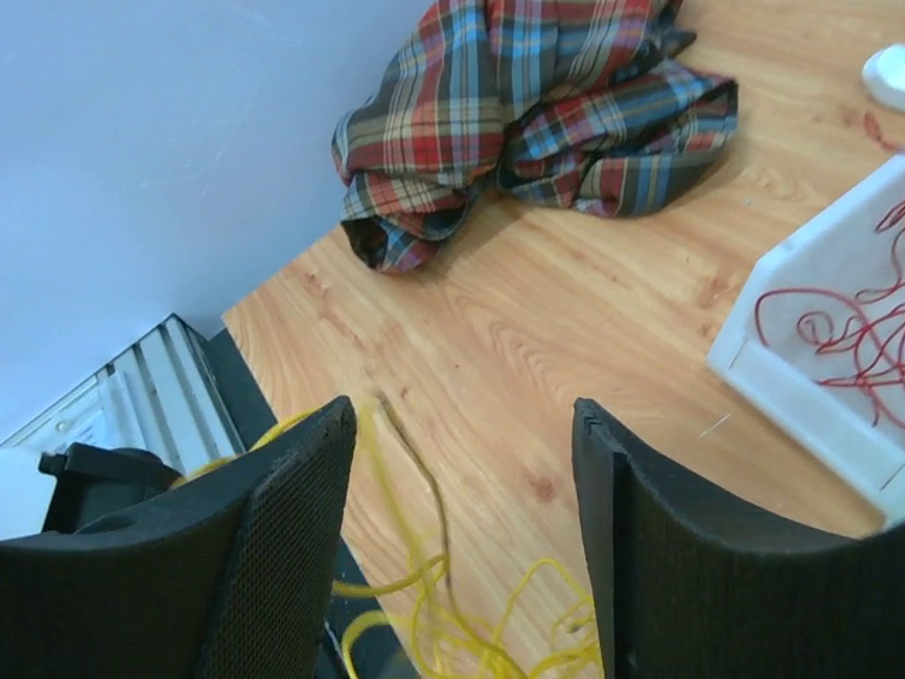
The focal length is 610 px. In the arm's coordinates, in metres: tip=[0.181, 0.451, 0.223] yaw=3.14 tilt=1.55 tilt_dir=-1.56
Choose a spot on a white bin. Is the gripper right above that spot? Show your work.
White bin: pixel (897, 463)
Spot straight below the gripper: (616, 623)
Error right in the image ≈ 0.136 m
Error up in the image ≈ 0.043 m
Image right, in the arm's axes = (cos(yaw), sin(yaw)) = (cos(3.14), sin(3.14)) = (-1.000, 0.002)
Image up, in the arm's axes = (-sin(yaw), cos(yaw)) = (-0.002, -1.000)
Move = error right · image right + error up · image up = 0.136 · (-1.000, 0.002) + 0.043 · (-0.002, -1.000) = (-0.136, -0.043) m
Goal = tip + move = (0.181, 0.451) + (-0.136, -0.043) = (0.045, 0.408) m
Length of the move = √((-0.136)² + (-0.043)²) = 0.143 m
Lined up (within 0.02 m)? 0.143 ≥ 0.02, so no
